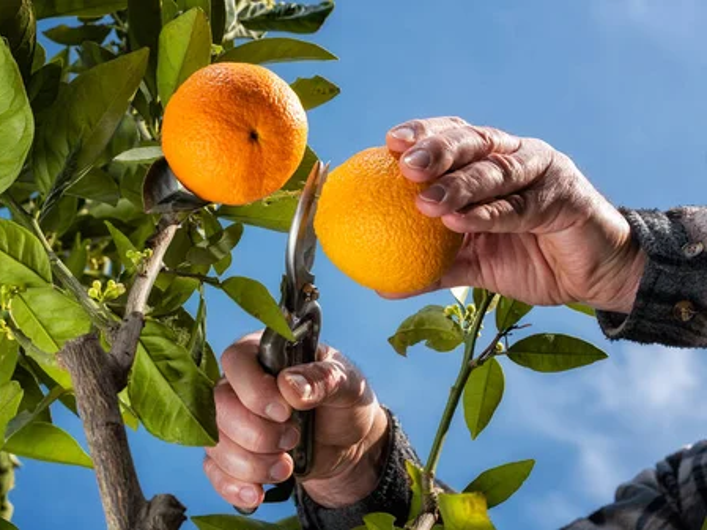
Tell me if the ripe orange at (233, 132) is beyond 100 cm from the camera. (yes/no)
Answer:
No.
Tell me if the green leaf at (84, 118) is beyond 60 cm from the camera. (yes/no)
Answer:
Yes.
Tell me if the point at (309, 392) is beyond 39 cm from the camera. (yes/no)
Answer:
Yes.
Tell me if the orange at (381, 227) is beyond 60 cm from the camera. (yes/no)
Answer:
Yes.
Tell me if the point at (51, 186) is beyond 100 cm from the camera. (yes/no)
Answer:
No.
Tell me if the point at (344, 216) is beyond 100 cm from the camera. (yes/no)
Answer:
No.
